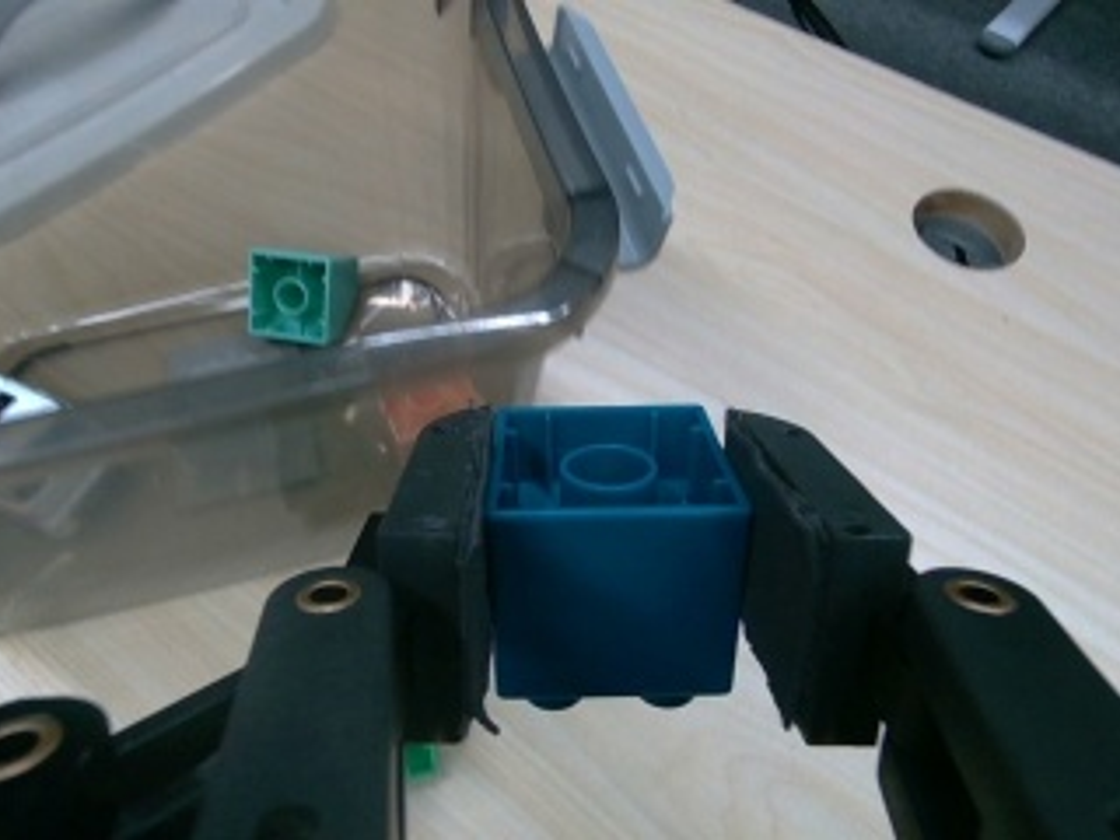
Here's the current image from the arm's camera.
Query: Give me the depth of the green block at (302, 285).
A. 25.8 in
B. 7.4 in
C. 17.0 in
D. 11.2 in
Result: D
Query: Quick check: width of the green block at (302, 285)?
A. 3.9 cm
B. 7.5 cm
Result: A
